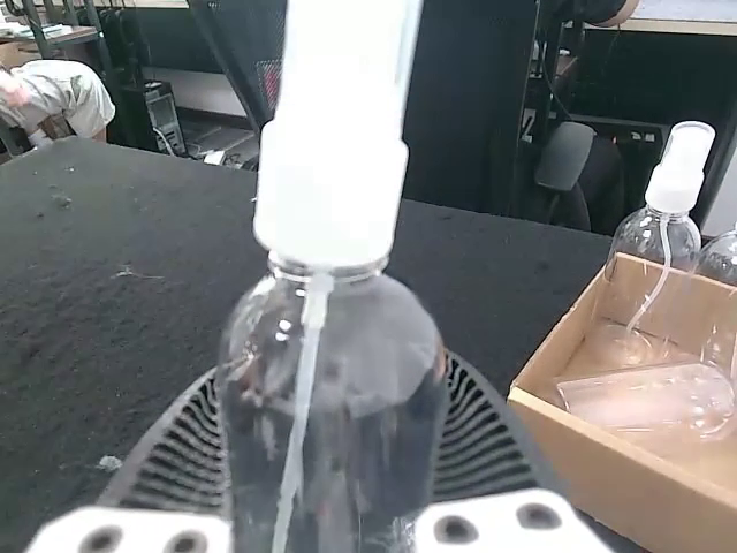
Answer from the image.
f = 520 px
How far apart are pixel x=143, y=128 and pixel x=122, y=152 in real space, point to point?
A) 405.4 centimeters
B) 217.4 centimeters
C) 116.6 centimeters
B

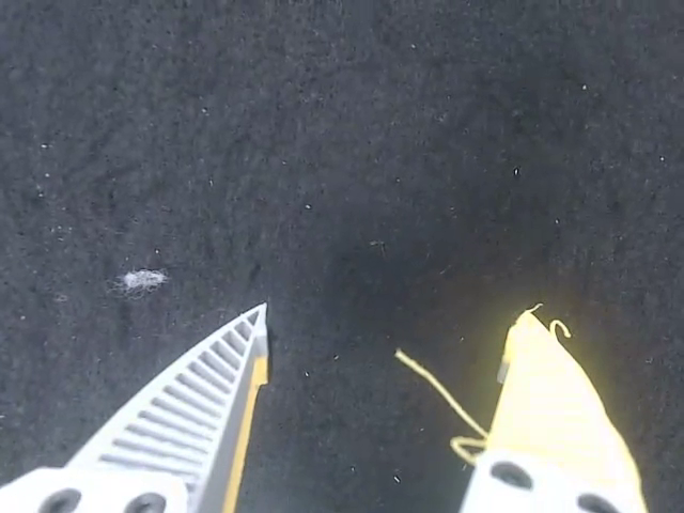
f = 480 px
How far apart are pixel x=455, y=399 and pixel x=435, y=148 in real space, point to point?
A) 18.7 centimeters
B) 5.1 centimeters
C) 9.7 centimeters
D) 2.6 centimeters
C

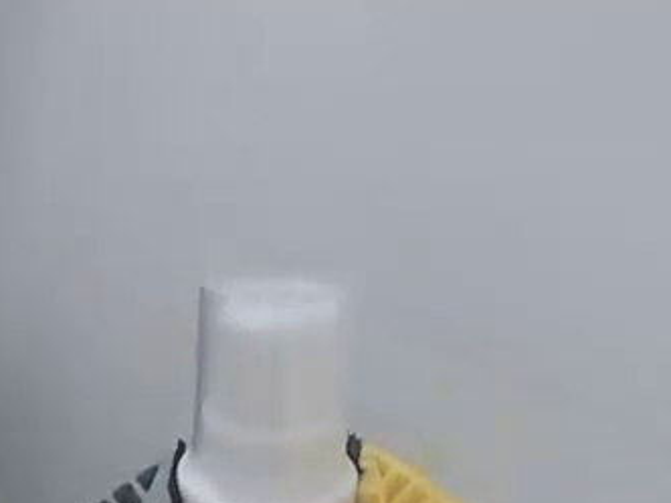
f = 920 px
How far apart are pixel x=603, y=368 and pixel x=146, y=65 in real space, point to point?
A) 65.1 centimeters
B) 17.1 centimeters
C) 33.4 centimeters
A

